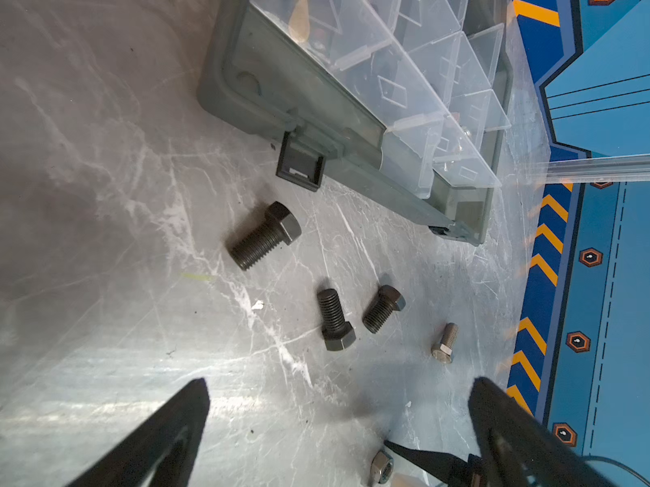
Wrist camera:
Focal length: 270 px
> Guess how far the organiser case @ (x=341, y=109) is from the lens. Measure in inches.
8.0 inches
> Guess how far the silver bolt @ (x=445, y=341) is from the lens. Measure in inches.
13.7 inches
> Guess how far the point at (x=147, y=436) is from the lens. Measure in inches.
2.8 inches
> Guess how far the point at (x=445, y=294) is from the lens. Measure in inches.
14.1 inches
